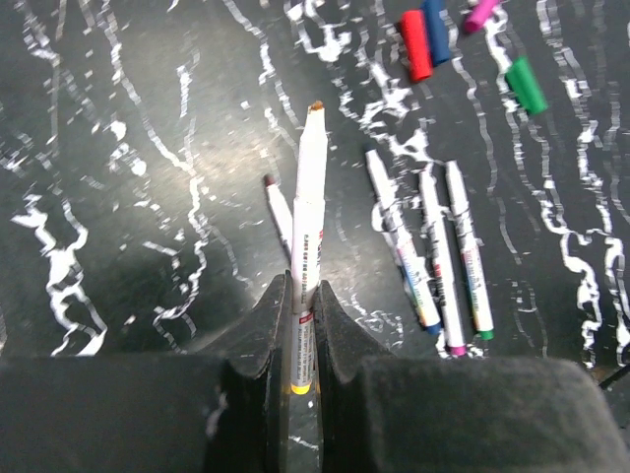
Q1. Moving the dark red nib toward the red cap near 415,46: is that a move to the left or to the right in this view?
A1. Right.

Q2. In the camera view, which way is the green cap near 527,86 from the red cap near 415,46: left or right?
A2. Right.

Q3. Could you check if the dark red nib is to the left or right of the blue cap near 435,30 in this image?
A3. Left.

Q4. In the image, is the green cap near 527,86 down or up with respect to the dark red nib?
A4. Up.

